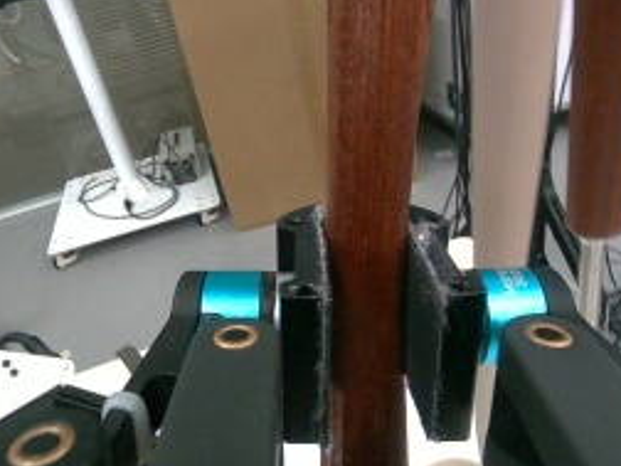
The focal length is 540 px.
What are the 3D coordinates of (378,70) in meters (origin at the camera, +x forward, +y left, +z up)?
(0.074, -0.009, 0.023)

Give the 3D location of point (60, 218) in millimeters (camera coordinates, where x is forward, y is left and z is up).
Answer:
(2182, 1028, 61)

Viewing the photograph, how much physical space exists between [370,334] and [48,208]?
8.757 ft

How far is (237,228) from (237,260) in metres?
0.192

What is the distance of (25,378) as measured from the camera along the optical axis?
28.7cm

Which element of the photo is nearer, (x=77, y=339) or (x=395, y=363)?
(x=395, y=363)

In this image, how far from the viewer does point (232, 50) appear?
1.683m

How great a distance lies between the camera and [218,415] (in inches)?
2.12

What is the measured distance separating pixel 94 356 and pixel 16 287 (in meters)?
0.616

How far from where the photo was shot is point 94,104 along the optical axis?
78.56 inches

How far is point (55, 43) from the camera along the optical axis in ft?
7.273

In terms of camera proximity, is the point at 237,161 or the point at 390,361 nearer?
the point at 390,361

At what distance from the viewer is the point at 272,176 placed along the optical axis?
6.336ft

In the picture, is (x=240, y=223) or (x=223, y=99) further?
(x=240, y=223)

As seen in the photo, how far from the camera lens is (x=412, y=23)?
72 millimetres

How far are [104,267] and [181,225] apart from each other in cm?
32.7

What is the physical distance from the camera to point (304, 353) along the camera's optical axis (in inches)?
2.98
